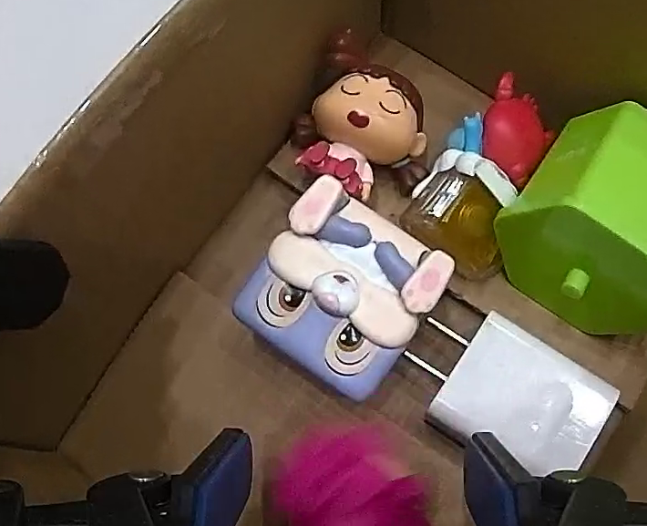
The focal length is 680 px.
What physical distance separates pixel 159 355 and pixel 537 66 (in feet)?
0.48

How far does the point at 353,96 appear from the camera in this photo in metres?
0.19

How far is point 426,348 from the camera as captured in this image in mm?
195

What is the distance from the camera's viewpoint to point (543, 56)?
0.637 ft

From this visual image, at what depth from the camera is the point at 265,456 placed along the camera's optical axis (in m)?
0.19

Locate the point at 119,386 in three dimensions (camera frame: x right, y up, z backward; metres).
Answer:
(-0.061, -0.037, -0.195)

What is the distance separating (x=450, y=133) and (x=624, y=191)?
0.07 m

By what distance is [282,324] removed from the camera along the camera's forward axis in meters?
0.17

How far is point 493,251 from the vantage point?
0.626ft

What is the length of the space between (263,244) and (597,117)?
4.24 inches

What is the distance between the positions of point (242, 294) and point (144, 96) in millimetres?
59

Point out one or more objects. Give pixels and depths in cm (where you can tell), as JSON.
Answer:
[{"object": "red crab-like toy", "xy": [513, 128], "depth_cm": 19.0}, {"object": "little amber glass bottle", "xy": [449, 209]}, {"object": "white plug-in charger", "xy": [518, 399], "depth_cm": 17.8}]

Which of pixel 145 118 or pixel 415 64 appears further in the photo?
pixel 415 64

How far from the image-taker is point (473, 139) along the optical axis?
190mm

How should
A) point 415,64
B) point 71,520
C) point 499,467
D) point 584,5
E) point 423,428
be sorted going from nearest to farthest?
point 71,520, point 499,467, point 584,5, point 423,428, point 415,64

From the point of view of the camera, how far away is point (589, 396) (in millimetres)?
176

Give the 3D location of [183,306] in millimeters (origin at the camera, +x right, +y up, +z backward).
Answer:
(-42, -13, -203)
